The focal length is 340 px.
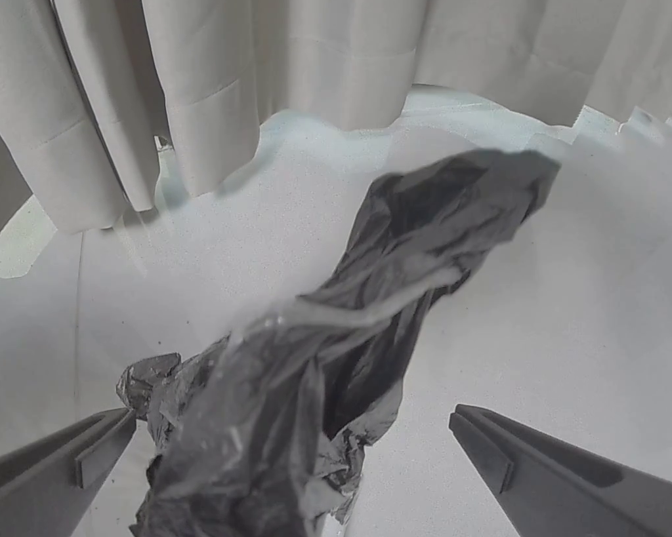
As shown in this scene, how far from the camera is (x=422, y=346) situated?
0.762ft

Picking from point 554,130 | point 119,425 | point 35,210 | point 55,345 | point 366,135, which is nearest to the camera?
point 119,425

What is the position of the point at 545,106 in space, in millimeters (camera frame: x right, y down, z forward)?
(269, -197, 370)

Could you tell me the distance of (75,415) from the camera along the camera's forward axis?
169 mm

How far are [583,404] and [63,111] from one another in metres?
0.392

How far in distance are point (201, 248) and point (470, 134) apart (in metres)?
0.354

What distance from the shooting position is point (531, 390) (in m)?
0.220

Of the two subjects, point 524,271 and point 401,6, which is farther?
point 524,271

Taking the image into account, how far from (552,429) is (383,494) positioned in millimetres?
124

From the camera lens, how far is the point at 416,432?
7.76 inches

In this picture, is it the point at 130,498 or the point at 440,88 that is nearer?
the point at 130,498

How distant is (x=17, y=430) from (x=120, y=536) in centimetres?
9.9

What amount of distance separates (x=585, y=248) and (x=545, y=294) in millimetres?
95

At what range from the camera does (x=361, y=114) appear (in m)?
0.295

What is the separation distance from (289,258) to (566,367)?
0.753 feet

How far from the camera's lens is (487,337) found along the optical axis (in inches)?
9.49

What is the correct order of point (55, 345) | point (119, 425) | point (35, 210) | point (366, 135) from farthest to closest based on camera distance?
1. point (366, 135)
2. point (35, 210)
3. point (55, 345)
4. point (119, 425)

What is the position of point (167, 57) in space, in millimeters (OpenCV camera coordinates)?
(-93, -120, 156)

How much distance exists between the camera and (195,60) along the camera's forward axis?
0.168m

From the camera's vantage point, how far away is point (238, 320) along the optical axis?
23.4 centimetres

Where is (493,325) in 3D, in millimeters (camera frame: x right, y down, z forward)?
(119, 43, 247)

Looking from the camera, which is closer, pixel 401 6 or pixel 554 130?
pixel 401 6

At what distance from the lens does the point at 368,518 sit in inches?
6.51
